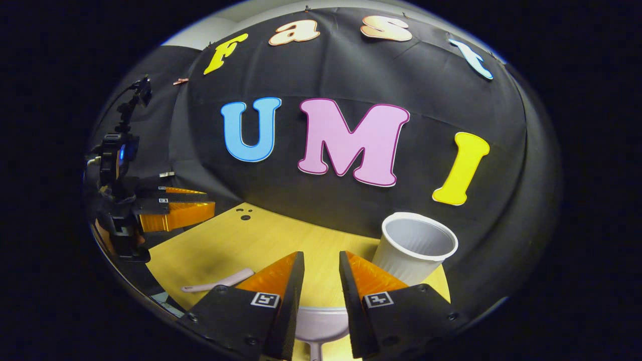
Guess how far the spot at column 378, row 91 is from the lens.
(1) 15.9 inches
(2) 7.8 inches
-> (1)
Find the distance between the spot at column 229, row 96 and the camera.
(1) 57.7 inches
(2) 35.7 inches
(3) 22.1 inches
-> (3)
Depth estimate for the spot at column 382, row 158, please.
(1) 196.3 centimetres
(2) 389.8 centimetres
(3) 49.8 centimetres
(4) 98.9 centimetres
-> (3)
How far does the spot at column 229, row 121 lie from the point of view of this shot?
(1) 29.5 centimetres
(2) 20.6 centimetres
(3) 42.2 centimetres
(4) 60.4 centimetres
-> (4)
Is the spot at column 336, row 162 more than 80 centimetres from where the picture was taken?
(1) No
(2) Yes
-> (1)
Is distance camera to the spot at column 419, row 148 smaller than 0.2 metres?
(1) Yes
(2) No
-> (2)
